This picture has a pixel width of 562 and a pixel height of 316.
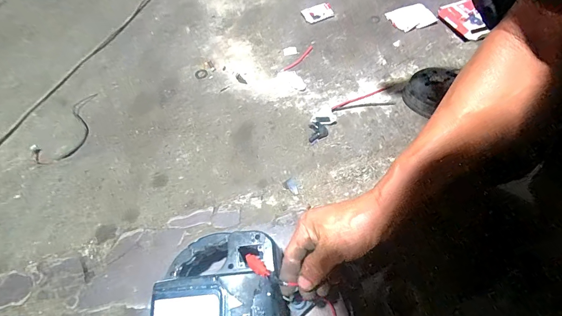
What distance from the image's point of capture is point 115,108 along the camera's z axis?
712mm

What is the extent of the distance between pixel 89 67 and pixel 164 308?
0.690 m

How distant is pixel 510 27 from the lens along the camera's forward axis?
0.861 feet

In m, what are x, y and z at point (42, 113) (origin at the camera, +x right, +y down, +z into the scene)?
(-0.554, -0.105, 0.735)

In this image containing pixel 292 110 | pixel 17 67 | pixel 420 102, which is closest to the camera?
pixel 420 102

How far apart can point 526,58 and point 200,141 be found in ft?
1.695

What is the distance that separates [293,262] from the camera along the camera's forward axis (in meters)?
0.334

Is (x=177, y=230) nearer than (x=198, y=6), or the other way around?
(x=177, y=230)

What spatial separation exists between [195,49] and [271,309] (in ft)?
2.136

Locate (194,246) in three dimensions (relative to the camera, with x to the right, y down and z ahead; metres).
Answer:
(-0.117, 0.121, 0.429)

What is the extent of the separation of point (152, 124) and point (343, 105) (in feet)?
1.325

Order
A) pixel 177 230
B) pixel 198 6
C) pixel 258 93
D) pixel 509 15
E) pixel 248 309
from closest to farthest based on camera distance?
pixel 509 15, pixel 248 309, pixel 177 230, pixel 258 93, pixel 198 6

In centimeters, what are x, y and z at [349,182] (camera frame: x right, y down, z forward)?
(12.0, 4.2, 54.3)

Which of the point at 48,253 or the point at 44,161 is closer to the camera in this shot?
the point at 48,253

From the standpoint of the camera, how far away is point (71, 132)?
704mm

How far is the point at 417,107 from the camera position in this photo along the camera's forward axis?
573mm

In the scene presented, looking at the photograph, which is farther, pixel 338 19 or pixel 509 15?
pixel 338 19

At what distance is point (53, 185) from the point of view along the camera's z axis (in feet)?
2.011

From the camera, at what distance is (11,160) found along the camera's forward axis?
2.221 ft

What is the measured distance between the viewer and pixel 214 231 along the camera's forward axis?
0.504 meters

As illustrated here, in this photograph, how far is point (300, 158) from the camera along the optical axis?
1.868ft

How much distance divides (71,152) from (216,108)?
323 mm

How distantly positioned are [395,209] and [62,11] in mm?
1379
